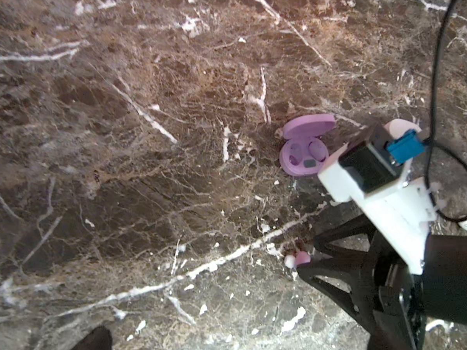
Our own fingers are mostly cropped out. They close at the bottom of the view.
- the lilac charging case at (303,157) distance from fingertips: 23.0 centimeters.
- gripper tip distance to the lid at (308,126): 22.5 centimeters.
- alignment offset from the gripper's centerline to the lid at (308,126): Right: 7.8 centimeters; up: 2.1 centimeters.
